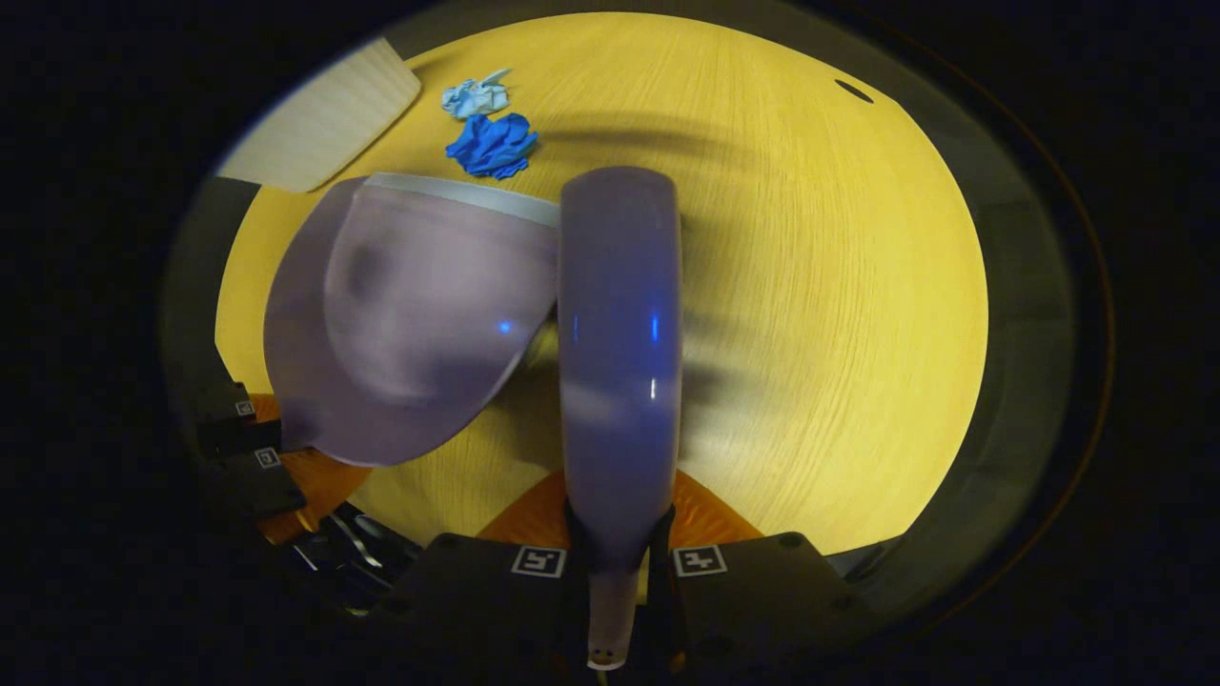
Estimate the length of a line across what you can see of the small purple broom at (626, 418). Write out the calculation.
True size ≈ 3.4 cm
Edges: (561, 418), (679, 418)
Apparent size = 679 - 561 = 118 px
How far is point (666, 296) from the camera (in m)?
0.082
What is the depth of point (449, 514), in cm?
15.3
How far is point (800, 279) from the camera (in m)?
0.119
